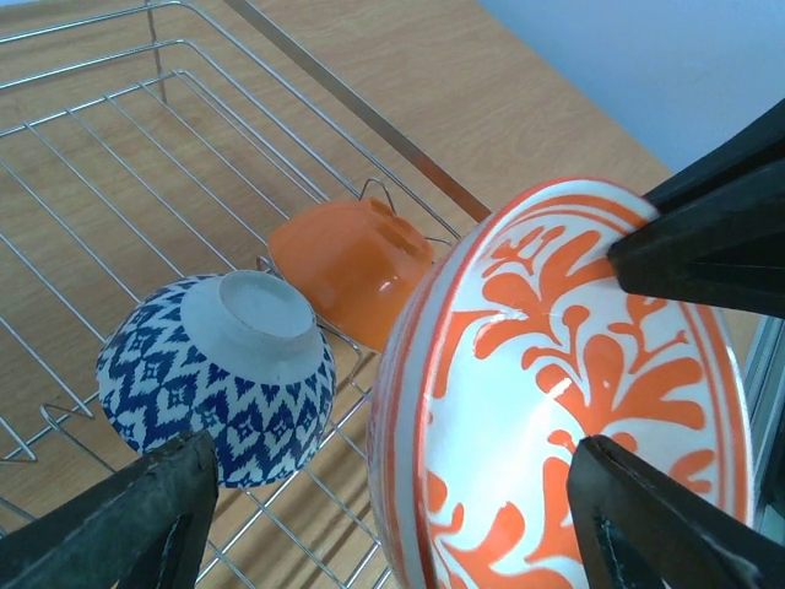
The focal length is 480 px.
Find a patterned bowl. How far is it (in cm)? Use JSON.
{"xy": [222, 355], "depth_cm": 19.7}
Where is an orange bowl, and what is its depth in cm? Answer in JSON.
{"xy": [352, 257], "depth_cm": 26.7}
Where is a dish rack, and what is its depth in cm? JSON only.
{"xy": [160, 146], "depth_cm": 38.7}
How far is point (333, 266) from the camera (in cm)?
26.3
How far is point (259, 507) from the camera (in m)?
0.279
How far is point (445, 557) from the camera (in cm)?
11.1
